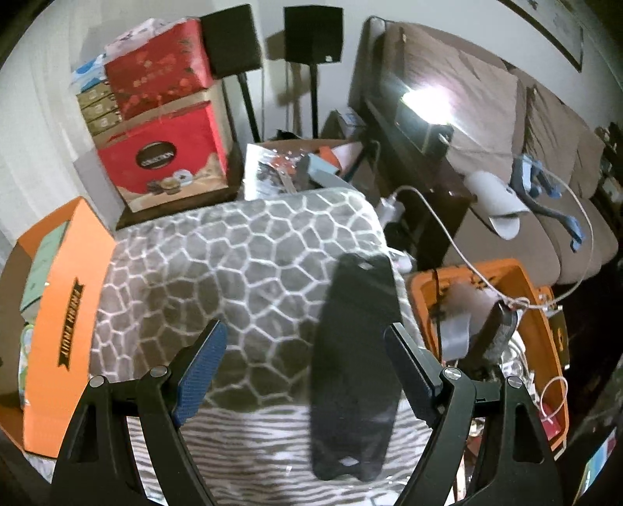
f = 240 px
* **nearer the camera, the flat black phone case @ column 354, row 369 or the grey patterned blanket @ column 233, row 264:** The flat black phone case
* **straight-line distance the grey patterned blanket @ column 233, row 264 to the flat black phone case @ column 354, row 369:** 0.154 meters
* **the point at column 487, row 197 observed depth:** 0.491 meters
* **true distance the point at column 127, row 311 to the point at column 487, row 197:** 0.770 meters
* **depth reading for the point at column 127, row 311:** 0.205 meters
* **the point at column 405, row 359 z-depth:** 0.084 meters
